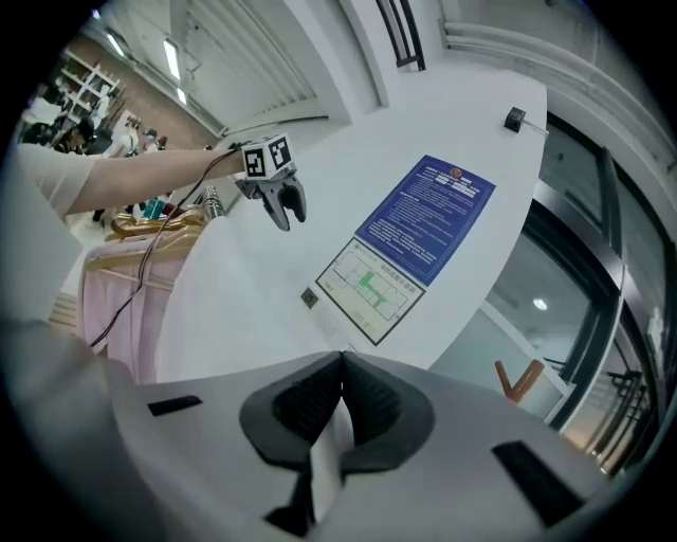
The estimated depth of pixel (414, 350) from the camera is thirty-nine centimetres.
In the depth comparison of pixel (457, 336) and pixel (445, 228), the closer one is pixel (457, 336).
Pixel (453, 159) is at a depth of forty-nine centimetres.
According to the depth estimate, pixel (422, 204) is forty-nine centimetres from the camera.
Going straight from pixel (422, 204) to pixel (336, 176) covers forty-three centimetres.
